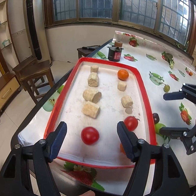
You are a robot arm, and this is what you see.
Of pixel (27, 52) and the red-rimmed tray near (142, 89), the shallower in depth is the red-rimmed tray near (142, 89).
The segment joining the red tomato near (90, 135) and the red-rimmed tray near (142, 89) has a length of 19.8 cm.
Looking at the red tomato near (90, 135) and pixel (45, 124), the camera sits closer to the red tomato near (90, 135).
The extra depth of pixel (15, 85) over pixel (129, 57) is 63.5 cm.
